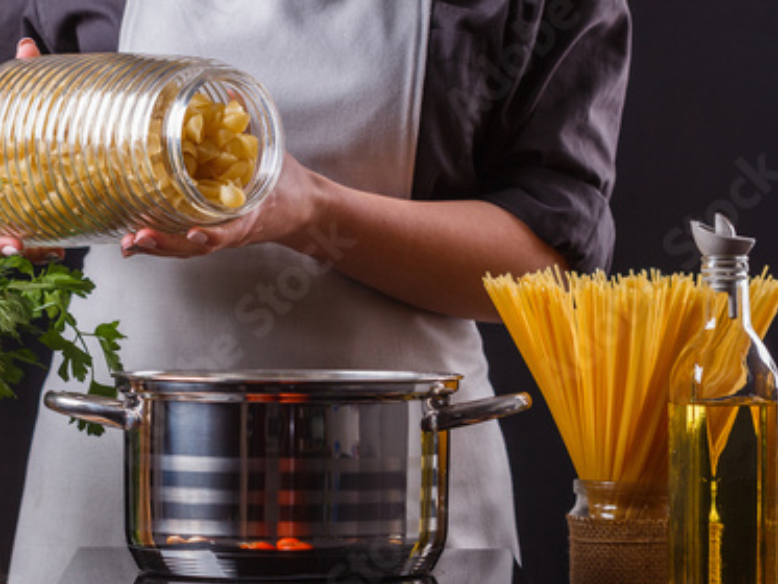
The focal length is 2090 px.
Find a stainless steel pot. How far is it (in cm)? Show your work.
Location: (286, 470)
Edge pixels: (44, 399), (524, 407)
Apparent size = sqrt((524 - 44)^2 + (407 - 399)^2) = 480 px
Physical size: about 32.1 cm
Depth = focal length * physical size / apparent size = 2090 * 32.1 / 480 = 139.8 cm
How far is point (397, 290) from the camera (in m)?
1.904
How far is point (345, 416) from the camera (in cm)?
139.4
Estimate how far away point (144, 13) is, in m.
1.955
